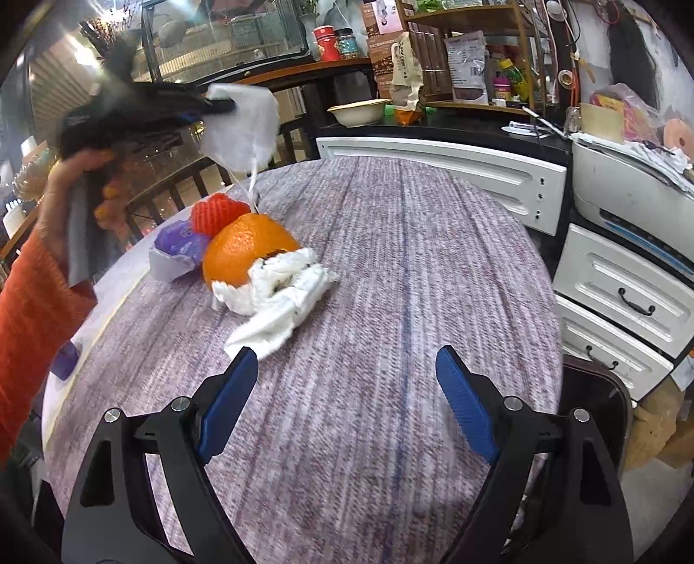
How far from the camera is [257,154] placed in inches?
9.43

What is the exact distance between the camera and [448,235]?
246 millimetres

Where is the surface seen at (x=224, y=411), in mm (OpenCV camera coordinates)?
(-42, 44, 76)

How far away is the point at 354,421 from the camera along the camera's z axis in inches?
5.34

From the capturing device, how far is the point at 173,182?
1.060m

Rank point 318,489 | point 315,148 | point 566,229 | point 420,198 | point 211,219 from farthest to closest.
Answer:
point 315,148, point 566,229, point 420,198, point 211,219, point 318,489

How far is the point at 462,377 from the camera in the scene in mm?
87

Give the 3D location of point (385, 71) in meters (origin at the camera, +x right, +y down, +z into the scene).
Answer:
(0.132, -0.738, 0.722)

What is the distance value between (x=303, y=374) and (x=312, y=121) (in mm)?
1473

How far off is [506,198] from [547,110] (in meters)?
0.351

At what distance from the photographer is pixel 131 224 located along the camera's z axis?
98.6cm

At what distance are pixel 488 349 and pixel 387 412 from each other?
0.243 feet

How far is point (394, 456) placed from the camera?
4.53 inches

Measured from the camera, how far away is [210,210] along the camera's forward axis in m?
0.282

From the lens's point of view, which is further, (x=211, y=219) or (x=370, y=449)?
(x=211, y=219)

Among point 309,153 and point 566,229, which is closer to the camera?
point 566,229

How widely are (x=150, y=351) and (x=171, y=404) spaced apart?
0.204 m

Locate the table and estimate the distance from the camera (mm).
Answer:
[391,260], 236 mm
